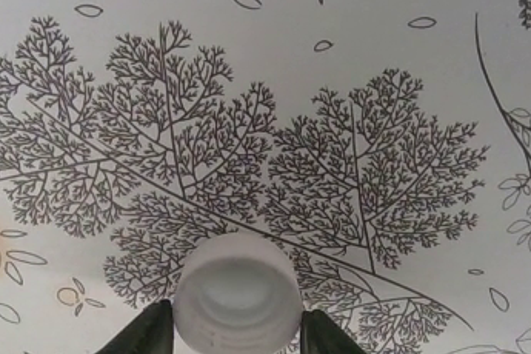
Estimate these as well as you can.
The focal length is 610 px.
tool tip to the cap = 13 mm.
